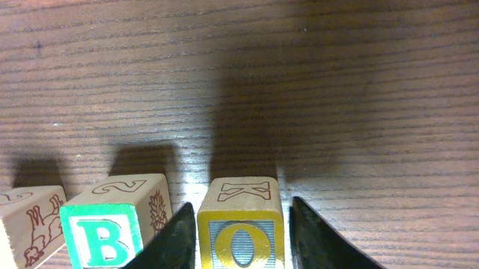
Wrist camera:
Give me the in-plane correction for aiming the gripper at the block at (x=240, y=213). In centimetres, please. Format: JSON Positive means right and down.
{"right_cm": 0.1, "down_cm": -1.4}
